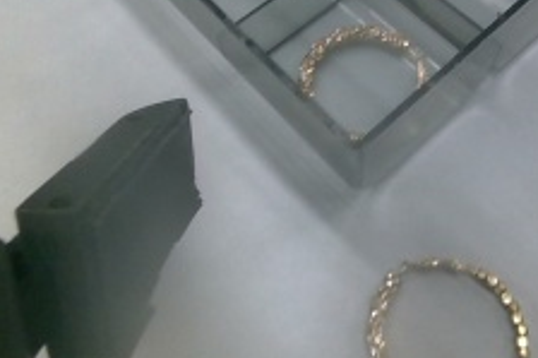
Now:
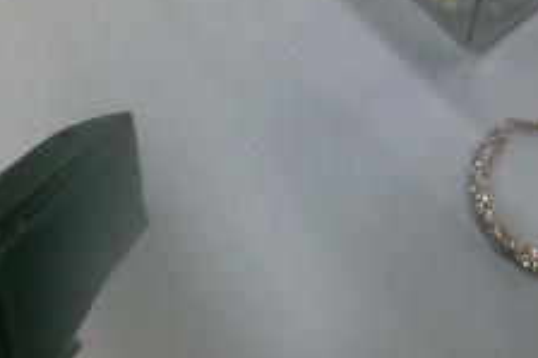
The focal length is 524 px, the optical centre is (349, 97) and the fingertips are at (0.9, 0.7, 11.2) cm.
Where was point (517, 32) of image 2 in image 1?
[411, 162]
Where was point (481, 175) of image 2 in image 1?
[378, 324]
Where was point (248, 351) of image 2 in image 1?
out of view
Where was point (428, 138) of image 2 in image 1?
[325, 285]
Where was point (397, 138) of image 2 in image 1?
[293, 287]
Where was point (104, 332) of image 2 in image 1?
out of view
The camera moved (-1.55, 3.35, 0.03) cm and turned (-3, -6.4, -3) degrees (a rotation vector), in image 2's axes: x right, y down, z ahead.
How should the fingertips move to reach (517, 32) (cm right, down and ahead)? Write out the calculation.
In image 1: (411, 162)
Lens distortion: small
With the camera's turn undone = (411, 162) rotated by (3, 6.4, 3) degrees = (468, 140)
Disparity in y = 140 − 32 = 108 px
Pixels from centre = 140 − 97 = 43 px
Depth = (focal length × move down − pixels from centre × move ahead) ÷ disparity = (524 × 3.35 − 43 × 0.03) ÷ 108 = (1755.4 − 1.29) ÷ 108 = 1754.11 ÷ 108 = 16.2 cm
Right of the camera = (x − centre x) × depth ÷ focal length = (517 − 349) × 16.2 ÷ 524 = 5.2 cm
Down from the camera = (y − centre y) × depth ÷ focal length = (32 − 97) × 16.2 ÷ 524 = -2.0 cm
From the fingertips = (right, down, depth) − fingertips = (5.2, -2.0, 16.2) − (0.9, 0.7, 11.2) = (4.3, -2.7, 5.0) cm
Would the fingertips close on that exact spot? no
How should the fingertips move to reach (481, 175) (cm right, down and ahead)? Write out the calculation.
In image 1: (378, 324)
Lens distortion: small
With the camera's turn undone = (378, 324) rotated by (3, 6.4, 3) degrees = (425, 297)
Disparity in y = 297 − 175 = 122 px
Pixels from centre = 297 − 97 = 200 px
Depth = (focal length × move down − pixels from centre × move ahead) ÷ disparity = (524 × 3.35 − 200 × 0.03) ÷ 122 = (1755.4 − 6) ÷ 122 = 1749.4 ÷ 122 = 14.3 cm
Right of the camera = (x − centre x) × depth ÷ focal length = (481 − 349) × 14.3 ÷ 524 = 3.6 cm
Down from the camera = (y − centre y) × depth ÷ focal length = (175 − 97) × 14.3 ÷ 524 = 2.1 cm
From the fingertips = (right, down, depth) − fingertips = (3.6, 2.1, 14.3) − (0.9, 0.7, 11.2) = (2.7, 1.4, 3.1) cm
Would the fingertips close on that exact spot? no
